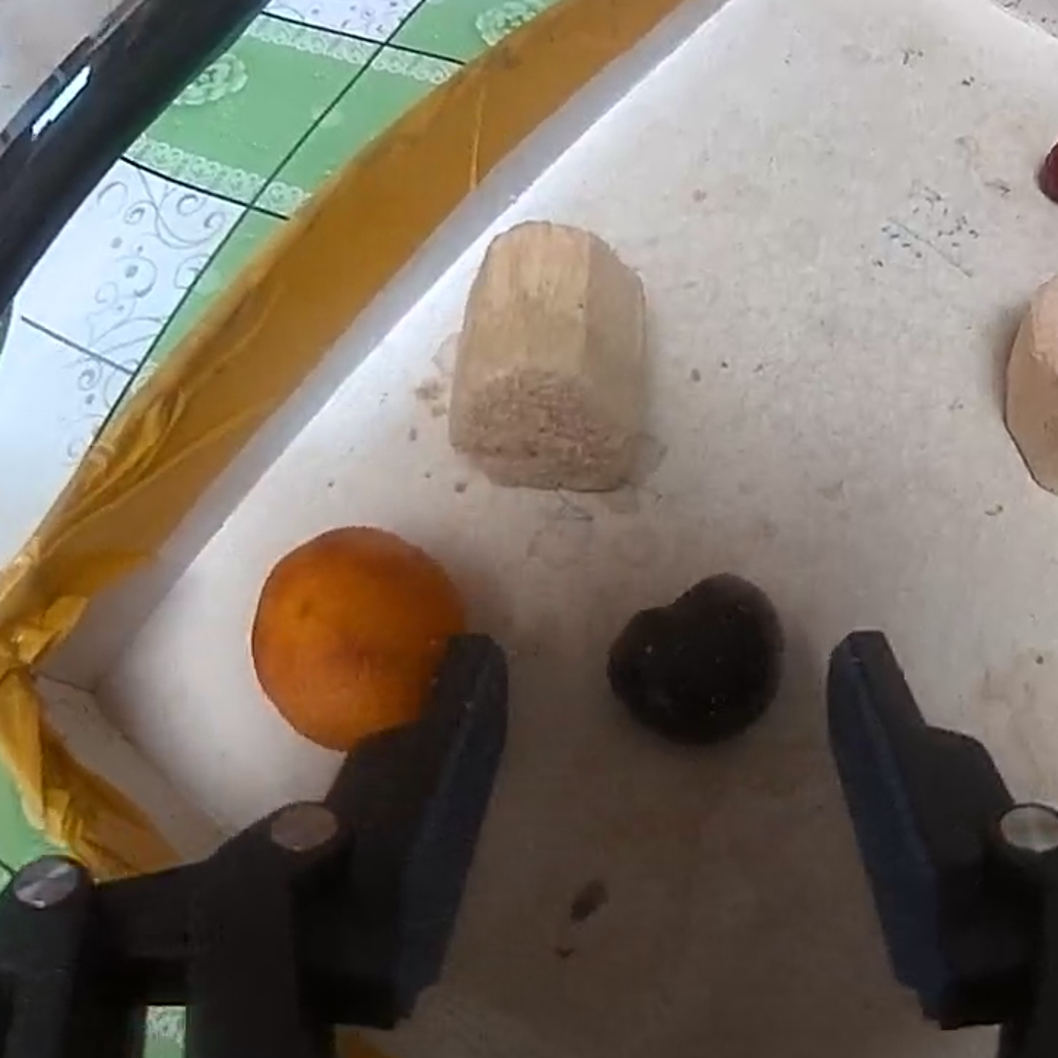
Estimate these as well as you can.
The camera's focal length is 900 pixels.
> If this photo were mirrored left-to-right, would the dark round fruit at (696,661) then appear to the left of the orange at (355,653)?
yes
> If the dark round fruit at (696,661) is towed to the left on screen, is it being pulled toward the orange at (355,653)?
yes
